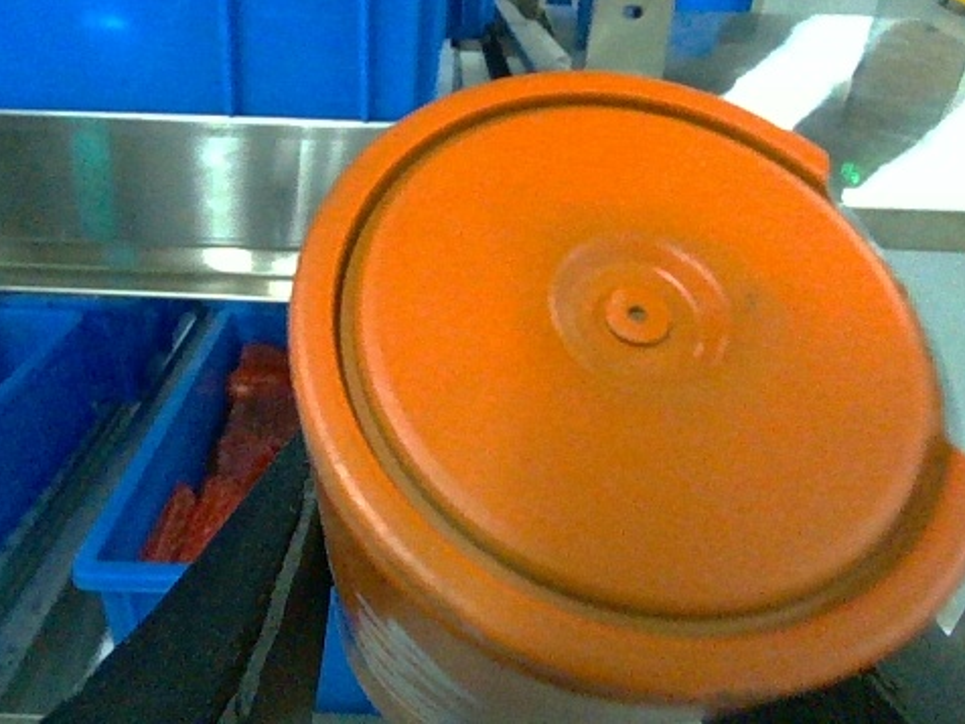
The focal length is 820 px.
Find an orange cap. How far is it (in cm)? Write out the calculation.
Pixel: (619, 390)
Edge pixels: (346, 516), (893, 280)
Apparent size = sqrt((893 - 346)^2 + (516 - 280)^2) = 596 px
Actual size: about 4.6 cm
Distance = focal length * actual size / apparent size = 820 * 4.6 / 596 = 6.3 cm
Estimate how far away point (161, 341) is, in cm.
121.0
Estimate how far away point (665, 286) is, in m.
0.062
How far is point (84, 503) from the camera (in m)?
0.931
